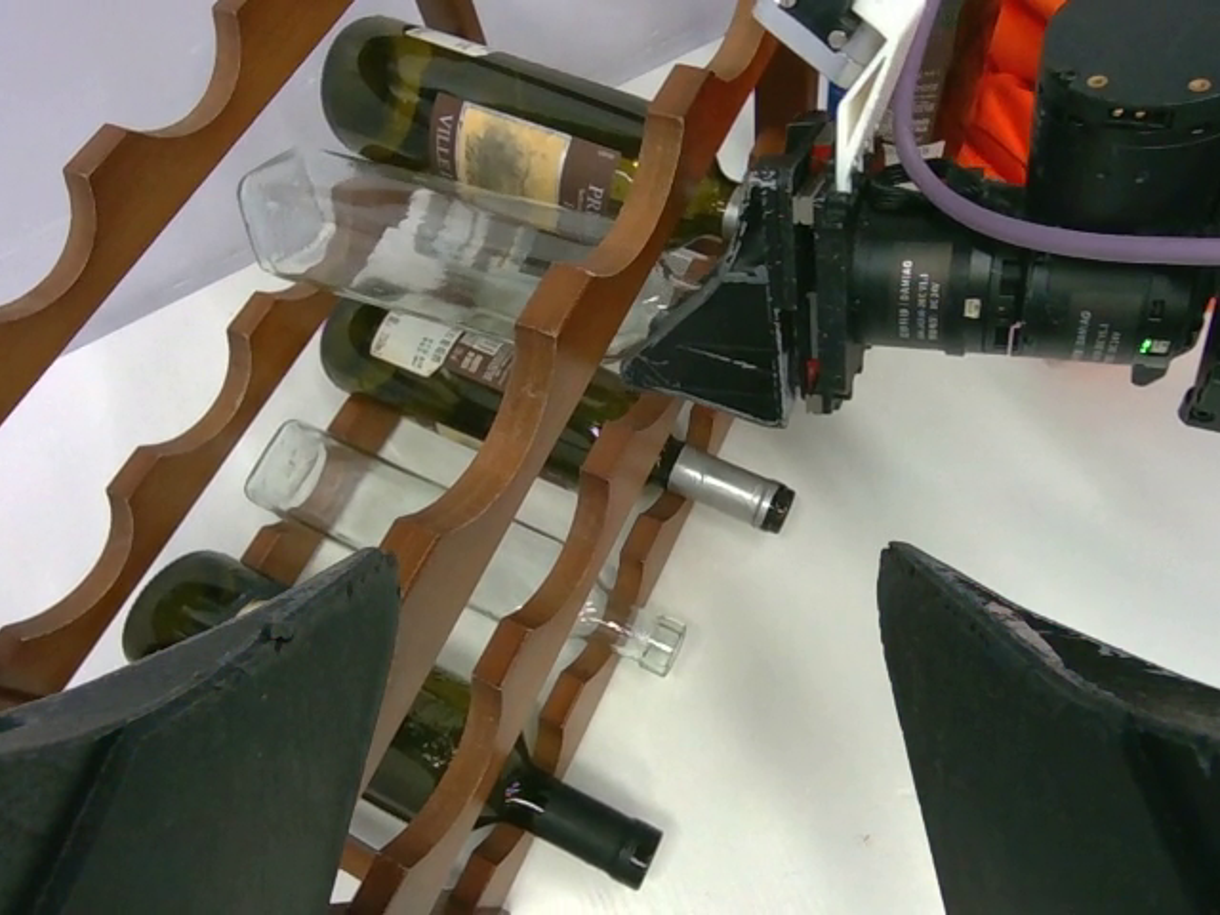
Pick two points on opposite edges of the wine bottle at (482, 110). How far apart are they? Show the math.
Real span ≈ 6.6 cm
Edge pixels: (462, 181), (499, 52)
Span in the image = sqrt((499 - 462)^2 + (181 - 52)^2) = 134 px
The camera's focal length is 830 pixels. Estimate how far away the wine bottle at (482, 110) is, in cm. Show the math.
Depth = focal length * real span / span in the image = 830 * 6.6 / 134 = 40.9 cm
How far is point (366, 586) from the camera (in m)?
0.131
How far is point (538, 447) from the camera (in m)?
0.267
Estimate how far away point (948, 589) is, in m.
0.116
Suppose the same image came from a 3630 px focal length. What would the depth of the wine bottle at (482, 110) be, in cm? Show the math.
Depth = focal length * real span / span in the image = 3630 * 6.6 / 134 = 178.8 cm
